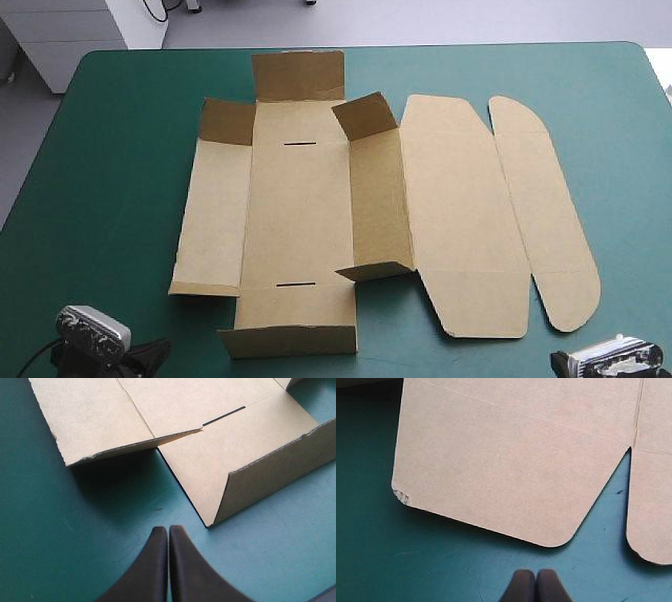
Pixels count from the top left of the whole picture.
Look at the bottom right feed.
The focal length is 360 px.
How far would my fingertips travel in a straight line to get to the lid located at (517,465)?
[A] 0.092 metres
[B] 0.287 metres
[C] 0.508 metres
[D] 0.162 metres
D
